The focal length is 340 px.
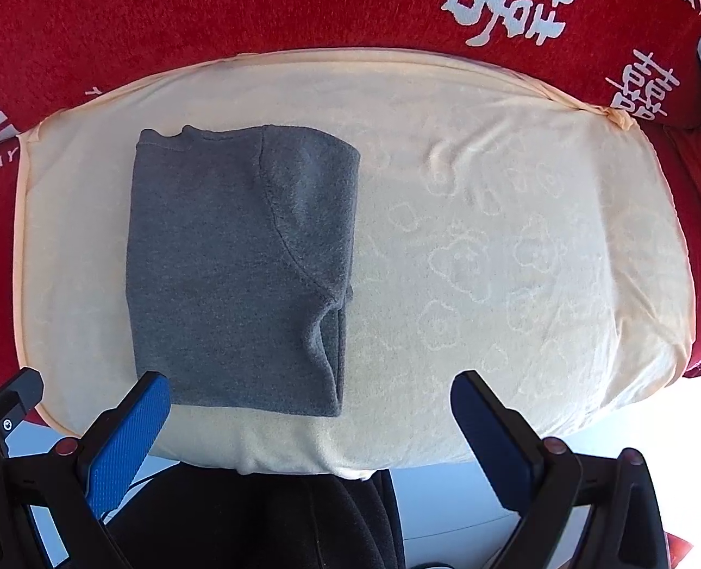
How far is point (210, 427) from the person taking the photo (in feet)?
1.031

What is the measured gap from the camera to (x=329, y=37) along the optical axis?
34.1cm

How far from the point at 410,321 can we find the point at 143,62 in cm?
46.7

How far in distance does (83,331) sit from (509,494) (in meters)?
0.449

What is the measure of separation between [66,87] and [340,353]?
52.8 cm

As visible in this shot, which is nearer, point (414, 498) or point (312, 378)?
point (312, 378)

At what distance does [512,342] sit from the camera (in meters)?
0.344

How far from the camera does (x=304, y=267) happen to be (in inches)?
11.40

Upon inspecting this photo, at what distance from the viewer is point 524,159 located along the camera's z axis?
37.6 cm

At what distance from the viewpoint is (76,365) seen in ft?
1.023

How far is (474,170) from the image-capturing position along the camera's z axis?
36.5 cm

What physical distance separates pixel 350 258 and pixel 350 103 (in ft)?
0.672

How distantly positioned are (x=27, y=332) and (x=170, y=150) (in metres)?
0.357

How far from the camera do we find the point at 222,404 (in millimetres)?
283

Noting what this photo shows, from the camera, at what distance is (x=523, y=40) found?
0.316m

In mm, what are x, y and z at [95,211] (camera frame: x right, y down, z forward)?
(-329, -96, 336)

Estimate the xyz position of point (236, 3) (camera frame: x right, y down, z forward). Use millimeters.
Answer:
(-113, -308, 252)

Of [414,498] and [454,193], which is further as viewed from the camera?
[414,498]

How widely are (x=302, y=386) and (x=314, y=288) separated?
0.086 meters

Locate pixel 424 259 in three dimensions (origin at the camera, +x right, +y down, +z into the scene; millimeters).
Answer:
(78, -26, 345)

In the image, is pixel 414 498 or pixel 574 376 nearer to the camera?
pixel 574 376
